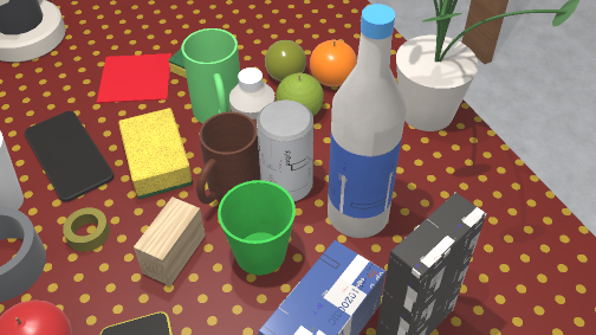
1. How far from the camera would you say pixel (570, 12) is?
75.8 cm
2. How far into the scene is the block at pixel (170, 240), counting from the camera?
71.7 cm
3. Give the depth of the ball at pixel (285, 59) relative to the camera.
91.4 cm
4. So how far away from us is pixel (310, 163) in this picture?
78.3 cm
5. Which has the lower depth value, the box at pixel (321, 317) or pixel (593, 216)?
The box at pixel (321, 317)
